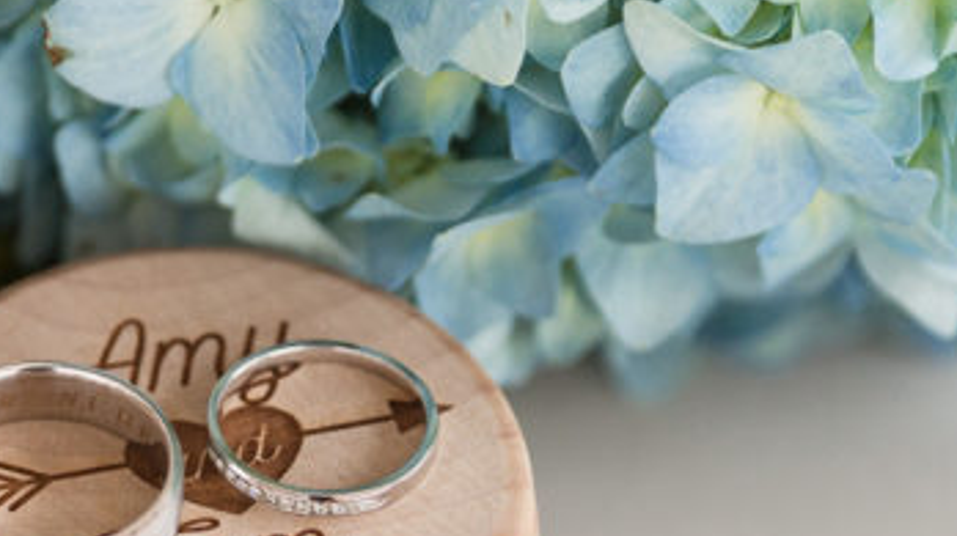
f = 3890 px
To grasp the diamond engagement ring, the gripper must open about 0.018 m.
Seen from the camera, the diamond engagement ring lies at a depth of 0.287 m.
